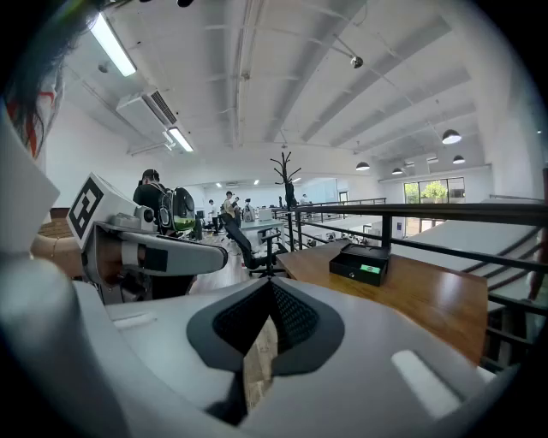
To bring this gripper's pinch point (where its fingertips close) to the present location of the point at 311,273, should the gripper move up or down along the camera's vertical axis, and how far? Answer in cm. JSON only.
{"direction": "down", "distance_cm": 21.8}

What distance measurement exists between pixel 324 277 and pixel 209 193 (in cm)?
518.7

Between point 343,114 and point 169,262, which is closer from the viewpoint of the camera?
point 169,262

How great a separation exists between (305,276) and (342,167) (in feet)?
18.271

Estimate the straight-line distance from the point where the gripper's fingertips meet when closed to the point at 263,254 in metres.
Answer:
1.614

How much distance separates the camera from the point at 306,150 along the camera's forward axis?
14.633 feet

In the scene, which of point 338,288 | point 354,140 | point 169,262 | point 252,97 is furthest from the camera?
point 354,140

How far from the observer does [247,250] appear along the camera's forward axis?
158.5 cm

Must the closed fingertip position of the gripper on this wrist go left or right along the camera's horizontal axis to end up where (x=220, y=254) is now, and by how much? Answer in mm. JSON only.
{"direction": "left", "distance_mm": 46}

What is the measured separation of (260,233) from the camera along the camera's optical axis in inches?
80.34

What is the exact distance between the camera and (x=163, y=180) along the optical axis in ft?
11.577

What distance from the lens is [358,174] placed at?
491.1 centimetres

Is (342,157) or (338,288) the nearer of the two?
(338,288)

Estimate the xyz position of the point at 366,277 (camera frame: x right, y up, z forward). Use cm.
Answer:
(36.0, -23.6, 41.0)

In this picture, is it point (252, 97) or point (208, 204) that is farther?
point (208, 204)

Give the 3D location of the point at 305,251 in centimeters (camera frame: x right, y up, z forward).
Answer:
(22.3, -24.3, 85.6)

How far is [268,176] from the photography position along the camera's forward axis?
4.320 metres

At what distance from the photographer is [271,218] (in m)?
2.922

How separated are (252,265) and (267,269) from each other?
238 millimetres

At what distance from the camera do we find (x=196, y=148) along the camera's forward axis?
3.584 metres

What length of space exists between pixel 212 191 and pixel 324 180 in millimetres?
4594

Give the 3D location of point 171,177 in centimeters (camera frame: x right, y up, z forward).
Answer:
(-337.3, 130.7, 359.4)

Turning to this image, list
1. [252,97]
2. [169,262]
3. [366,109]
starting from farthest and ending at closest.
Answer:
[366,109] > [252,97] > [169,262]

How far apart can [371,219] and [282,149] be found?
447.0 centimetres

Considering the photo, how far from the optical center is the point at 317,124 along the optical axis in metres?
3.373

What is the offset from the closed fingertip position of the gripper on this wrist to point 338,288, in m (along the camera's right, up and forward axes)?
(0.257, -0.221, 0.317)

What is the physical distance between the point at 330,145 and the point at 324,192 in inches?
75.67
